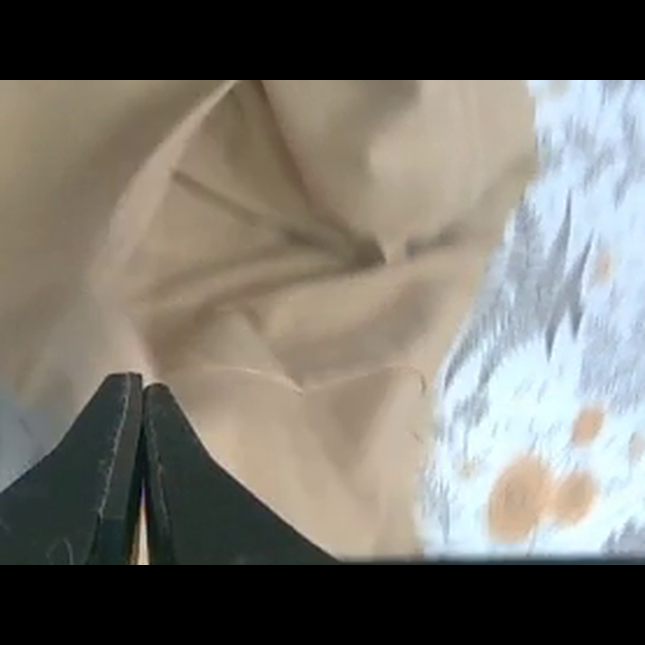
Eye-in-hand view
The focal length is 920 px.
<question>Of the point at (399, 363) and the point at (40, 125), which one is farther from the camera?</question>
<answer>The point at (399, 363)</answer>
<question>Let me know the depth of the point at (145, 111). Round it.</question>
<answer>28 centimetres</answer>
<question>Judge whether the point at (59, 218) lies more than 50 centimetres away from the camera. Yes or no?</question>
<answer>No</answer>
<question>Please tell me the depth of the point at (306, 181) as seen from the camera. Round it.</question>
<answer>31 centimetres</answer>
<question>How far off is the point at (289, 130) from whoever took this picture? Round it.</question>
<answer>29 centimetres</answer>
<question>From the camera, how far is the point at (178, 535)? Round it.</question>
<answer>8 centimetres</answer>
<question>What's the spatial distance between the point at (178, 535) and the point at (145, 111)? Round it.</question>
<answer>22 centimetres</answer>
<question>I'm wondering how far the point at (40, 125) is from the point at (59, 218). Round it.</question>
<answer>3 centimetres</answer>
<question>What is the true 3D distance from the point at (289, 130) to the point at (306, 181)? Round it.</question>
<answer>2 centimetres</answer>
